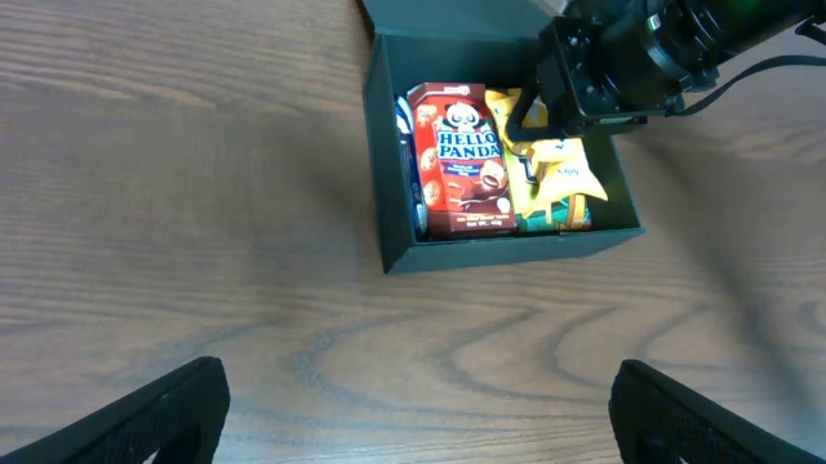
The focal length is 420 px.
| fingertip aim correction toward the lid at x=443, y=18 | 2 cm to the right, 8 cm up |
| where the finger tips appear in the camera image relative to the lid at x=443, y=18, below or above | Below |
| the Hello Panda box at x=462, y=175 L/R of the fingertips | Right |
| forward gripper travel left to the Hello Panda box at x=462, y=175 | 26 cm |
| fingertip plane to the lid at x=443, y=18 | 34 cm |
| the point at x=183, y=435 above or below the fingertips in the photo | Below |
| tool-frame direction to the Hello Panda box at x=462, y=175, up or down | Down |
